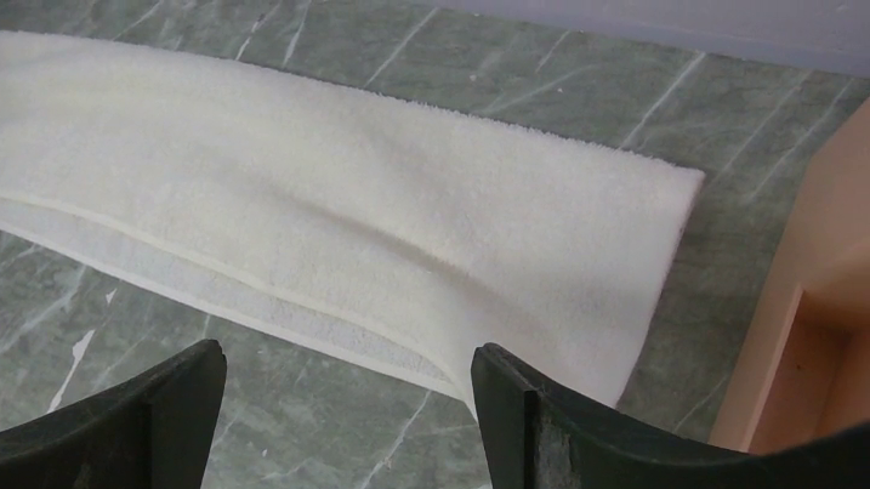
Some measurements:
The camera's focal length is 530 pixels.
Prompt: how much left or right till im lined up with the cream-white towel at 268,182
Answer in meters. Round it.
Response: Left by 0.06 m.

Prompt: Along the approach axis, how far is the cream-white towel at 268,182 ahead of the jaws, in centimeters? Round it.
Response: 17 cm.

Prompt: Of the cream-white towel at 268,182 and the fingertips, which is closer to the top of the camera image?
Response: The cream-white towel at 268,182.

